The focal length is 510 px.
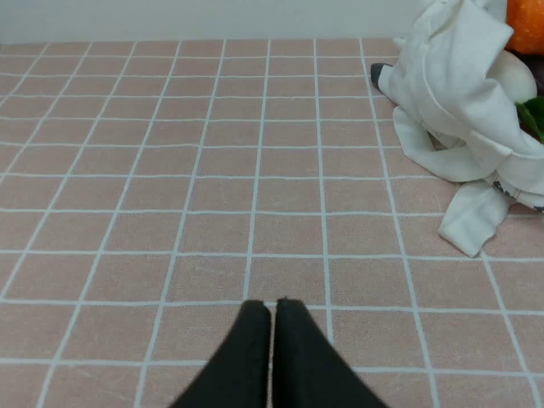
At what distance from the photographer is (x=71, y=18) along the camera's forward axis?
52.2cm

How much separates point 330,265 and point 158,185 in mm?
138

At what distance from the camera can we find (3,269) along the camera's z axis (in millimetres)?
303

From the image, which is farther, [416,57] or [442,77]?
[416,57]

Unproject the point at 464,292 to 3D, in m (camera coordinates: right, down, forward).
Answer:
(0.109, 0.050, 0.293)

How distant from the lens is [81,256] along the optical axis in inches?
12.28

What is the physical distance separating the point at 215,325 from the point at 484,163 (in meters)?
0.187

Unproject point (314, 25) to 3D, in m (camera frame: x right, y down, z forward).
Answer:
(0.045, -0.187, 0.539)

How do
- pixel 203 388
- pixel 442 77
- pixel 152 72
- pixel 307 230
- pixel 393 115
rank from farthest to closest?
pixel 152 72, pixel 393 115, pixel 307 230, pixel 442 77, pixel 203 388

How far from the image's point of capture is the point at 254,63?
19.81 inches

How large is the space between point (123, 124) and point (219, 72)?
115 mm

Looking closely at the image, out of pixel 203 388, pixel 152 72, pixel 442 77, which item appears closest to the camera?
pixel 203 388

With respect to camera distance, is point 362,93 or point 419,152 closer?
point 419,152

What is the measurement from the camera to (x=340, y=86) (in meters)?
0.471

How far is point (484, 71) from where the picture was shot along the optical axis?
0.275m

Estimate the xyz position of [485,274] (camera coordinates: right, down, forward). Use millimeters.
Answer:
(125, 41, 304)

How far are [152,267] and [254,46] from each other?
30.7 cm

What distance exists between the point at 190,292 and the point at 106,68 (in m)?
0.293

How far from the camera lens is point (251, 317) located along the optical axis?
0.103 metres

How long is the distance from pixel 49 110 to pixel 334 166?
0.249 metres

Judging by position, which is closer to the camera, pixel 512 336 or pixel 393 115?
pixel 512 336

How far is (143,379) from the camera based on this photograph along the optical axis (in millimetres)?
251

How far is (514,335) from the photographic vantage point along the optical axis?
0.273m
